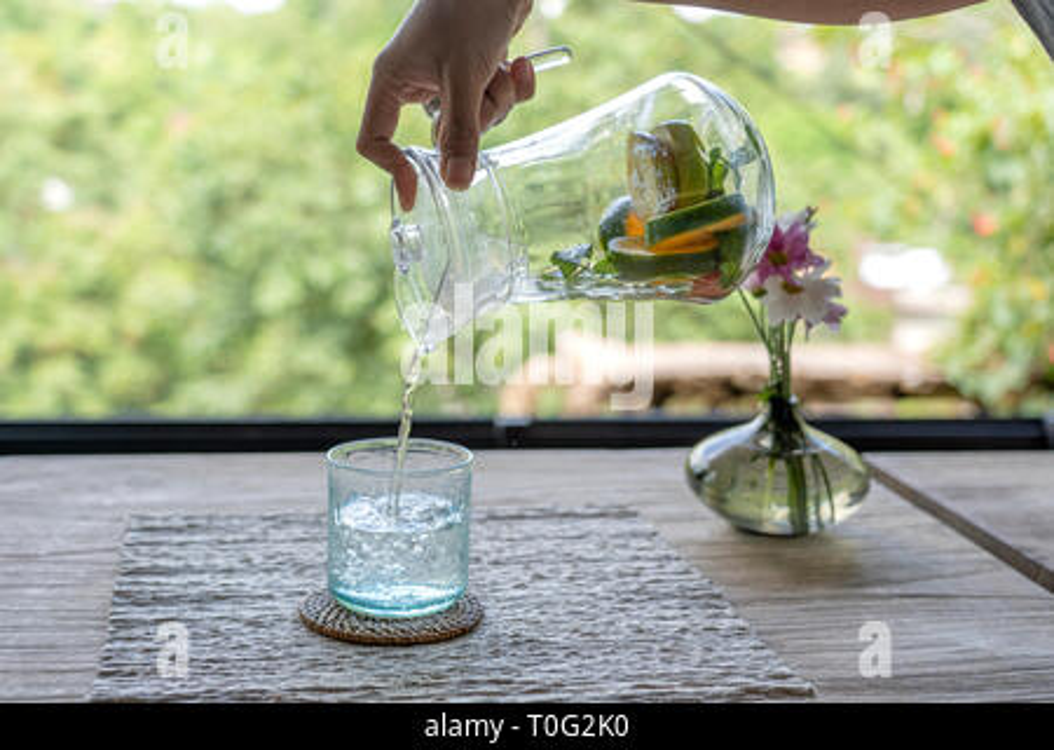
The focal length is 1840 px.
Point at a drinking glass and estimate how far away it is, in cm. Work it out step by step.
Pixel: (399, 526)
Edges: (394, 615), (397, 441)
Span in the image = √((397 − 394)² + (615 − 441)²) = 174 px
Real span ≈ 9.9 cm
Distance from the camera = focal length × real span ÷ span in the image = 1840 × 9.9 ÷ 174 = 104.7 cm
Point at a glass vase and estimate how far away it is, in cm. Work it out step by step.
Pixel: (778, 474)
Edges: (687, 465), (867, 486)
Span in the image = √((867 − 687)² + (486 − 465)²) = 181 px
Real span ≈ 12.2 cm
Distance from the camera = focal length × real span ÷ span in the image = 1840 × 12.2 ÷ 181 = 124.0 cm
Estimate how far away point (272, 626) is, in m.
1.054
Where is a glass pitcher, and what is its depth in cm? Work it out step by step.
Pixel: (589, 214)
Edges: (397, 270), (767, 162)
Span in the image = √((767 − 397)² + (270 − 162)²) = 385 px
Real span ≈ 22.4 cm
Distance from the camera = focal length × real span ÷ span in the image = 1840 × 22.4 ÷ 385 = 107.1 cm
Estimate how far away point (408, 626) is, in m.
1.053
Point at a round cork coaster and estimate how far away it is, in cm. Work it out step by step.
Pixel: (385, 626)
Edges: (300, 619), (476, 624)
Span in the image = √((476 − 300)² + (624 − 619)²) = 176 px
Real span ≈ 10.0 cm
Distance from the camera = focal length × real span ÷ span in the image = 1840 × 10.0 ÷ 176 = 104.5 cm
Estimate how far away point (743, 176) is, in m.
1.066
